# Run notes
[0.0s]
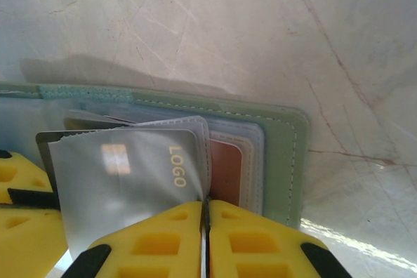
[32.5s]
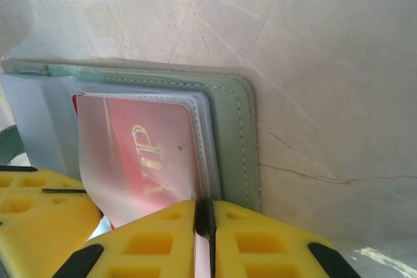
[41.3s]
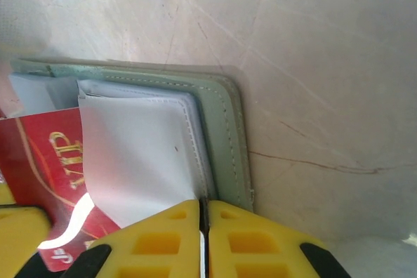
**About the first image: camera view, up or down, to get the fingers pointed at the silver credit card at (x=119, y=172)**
up

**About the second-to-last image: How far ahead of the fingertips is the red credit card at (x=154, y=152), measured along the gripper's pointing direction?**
0.7 centimetres

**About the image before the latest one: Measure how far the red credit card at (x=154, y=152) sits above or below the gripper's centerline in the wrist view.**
up: 2.0 centimetres

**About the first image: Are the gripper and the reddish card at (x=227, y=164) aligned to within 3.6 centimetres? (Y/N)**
Y

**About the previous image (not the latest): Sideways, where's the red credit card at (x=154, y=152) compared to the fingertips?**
left: 1.6 centimetres

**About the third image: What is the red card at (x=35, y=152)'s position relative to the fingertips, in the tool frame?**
left: 7.1 centimetres, up: 0.6 centimetres and forward: 2.8 centimetres

